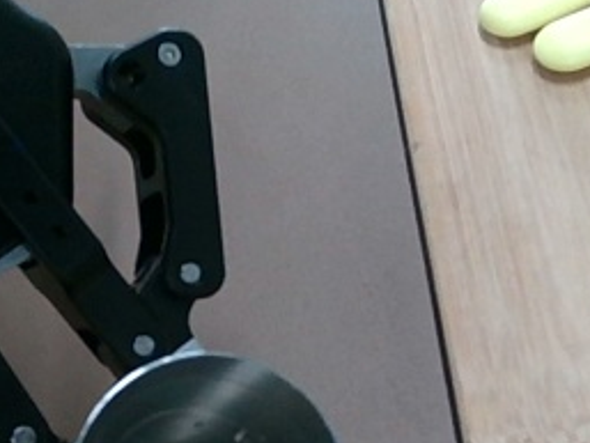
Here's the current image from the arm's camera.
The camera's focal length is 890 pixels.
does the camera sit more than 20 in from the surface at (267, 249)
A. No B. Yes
A. No
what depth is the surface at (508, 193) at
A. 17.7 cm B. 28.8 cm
B. 28.8 cm
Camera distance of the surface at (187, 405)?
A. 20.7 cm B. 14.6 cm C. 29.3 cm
B. 14.6 cm
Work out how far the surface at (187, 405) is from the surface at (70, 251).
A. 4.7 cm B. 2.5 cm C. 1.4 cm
A. 4.7 cm
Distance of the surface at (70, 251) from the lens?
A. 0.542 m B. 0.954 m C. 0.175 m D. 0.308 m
C. 0.175 m
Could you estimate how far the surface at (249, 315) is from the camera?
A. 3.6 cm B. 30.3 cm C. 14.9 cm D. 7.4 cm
B. 30.3 cm
